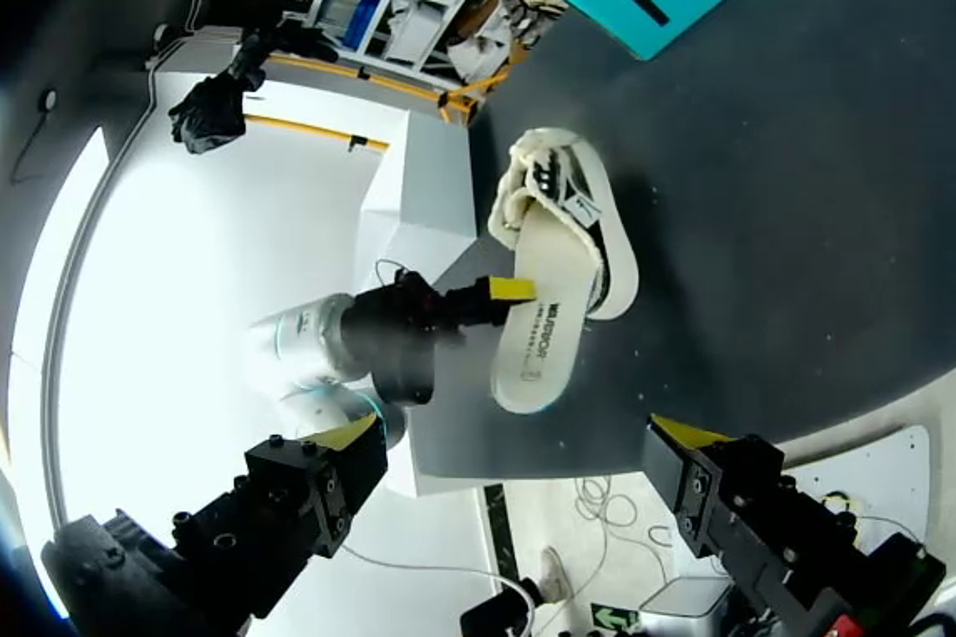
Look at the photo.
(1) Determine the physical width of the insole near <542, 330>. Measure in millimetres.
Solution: Somewhere near 61 millimetres.
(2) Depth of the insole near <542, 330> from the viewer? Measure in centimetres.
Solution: Roughly 29.2 centimetres from the viewpoint.
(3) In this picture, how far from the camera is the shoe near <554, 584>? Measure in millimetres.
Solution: Approximately 1259 millimetres.
